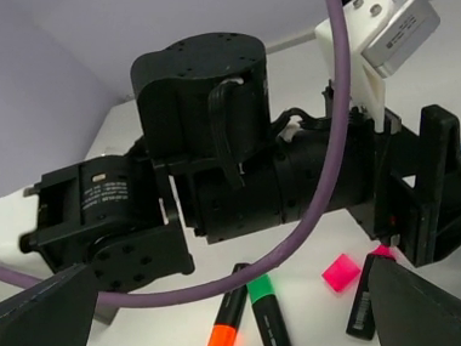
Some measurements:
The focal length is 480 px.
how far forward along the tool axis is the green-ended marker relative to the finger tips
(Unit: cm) about 14.4 centimeters
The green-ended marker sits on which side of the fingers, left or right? right
